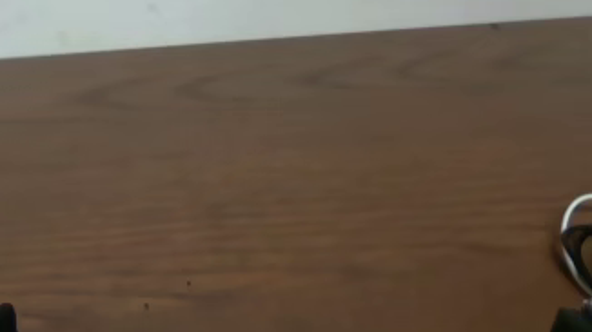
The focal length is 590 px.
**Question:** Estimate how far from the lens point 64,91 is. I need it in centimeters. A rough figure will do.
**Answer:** 51 cm from the camera.

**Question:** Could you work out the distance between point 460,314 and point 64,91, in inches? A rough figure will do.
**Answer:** 15 in

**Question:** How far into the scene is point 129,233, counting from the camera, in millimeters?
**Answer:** About 365 mm from the camera.

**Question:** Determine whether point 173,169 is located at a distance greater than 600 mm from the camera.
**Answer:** no

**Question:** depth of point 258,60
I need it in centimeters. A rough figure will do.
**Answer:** The camera is 56 cm from point 258,60.

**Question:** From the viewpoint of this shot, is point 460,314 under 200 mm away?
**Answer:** no

